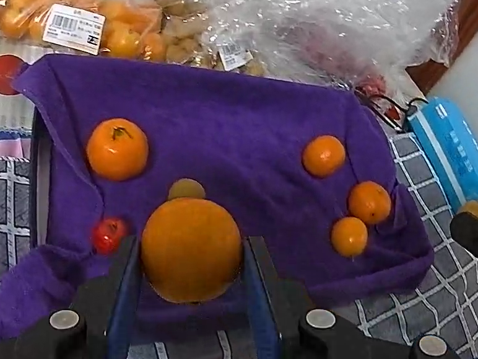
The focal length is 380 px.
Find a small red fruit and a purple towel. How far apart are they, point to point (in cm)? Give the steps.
Small red fruit: at (109, 233), depth ≈ 22.5 cm
Purple towel: at (233, 132), depth ≈ 33.9 cm
Difference in the image plane ≈ 11.0 cm
Depth difference = 33.9 - 22.5 = 11.4 cm
Distance = √(difference in the image plane² + depth difference²) = √(11.0² + 11.4²) = 15.8 cm
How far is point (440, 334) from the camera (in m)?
0.27
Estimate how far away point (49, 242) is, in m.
0.22
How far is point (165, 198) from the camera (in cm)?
27.5
